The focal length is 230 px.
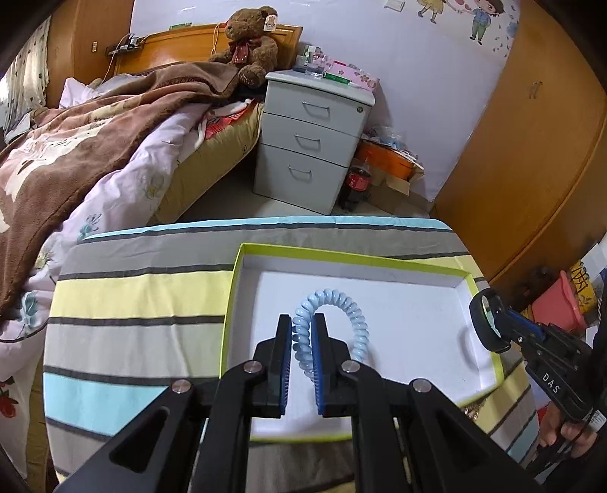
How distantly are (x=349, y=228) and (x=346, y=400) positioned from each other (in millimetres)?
242

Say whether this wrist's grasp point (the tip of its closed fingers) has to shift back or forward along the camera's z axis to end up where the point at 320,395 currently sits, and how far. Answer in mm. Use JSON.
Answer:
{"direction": "back", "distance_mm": 64}

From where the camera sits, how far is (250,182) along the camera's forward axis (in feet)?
3.632

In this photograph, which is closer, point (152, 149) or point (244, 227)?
point (244, 227)

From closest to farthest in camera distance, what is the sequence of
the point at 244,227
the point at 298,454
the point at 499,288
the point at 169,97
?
the point at 298,454, the point at 244,227, the point at 169,97, the point at 499,288

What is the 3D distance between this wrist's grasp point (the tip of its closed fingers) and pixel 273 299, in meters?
0.077

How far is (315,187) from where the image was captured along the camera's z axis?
0.980m

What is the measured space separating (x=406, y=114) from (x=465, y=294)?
117.4 cm

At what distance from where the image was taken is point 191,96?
20.13 inches

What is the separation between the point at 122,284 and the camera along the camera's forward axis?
0.574ft

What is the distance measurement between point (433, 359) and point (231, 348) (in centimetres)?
19.3

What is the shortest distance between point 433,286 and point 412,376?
123 millimetres

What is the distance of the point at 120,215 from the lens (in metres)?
0.320

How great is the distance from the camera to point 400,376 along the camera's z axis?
7.05 inches

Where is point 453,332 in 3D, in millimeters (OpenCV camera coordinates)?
(180, 83, 221)

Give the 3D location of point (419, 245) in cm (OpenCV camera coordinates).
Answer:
(17.1, -2.2, 30.2)

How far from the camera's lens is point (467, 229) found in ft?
2.791

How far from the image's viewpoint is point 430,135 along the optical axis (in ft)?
3.362

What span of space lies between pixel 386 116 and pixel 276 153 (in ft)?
2.202

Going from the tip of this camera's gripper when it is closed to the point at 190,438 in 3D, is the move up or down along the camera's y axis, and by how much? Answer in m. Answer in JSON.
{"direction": "down", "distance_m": 0.017}

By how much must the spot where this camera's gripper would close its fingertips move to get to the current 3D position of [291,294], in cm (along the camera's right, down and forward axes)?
(-0.8, -0.4, 7.9)

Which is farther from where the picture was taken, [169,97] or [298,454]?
[169,97]

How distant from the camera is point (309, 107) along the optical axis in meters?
0.718

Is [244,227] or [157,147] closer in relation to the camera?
[244,227]

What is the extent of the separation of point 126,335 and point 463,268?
43.0 cm

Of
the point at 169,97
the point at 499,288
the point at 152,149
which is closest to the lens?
the point at 152,149

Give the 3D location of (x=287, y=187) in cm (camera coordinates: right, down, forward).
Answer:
(-5.8, -33.2, 101.4)
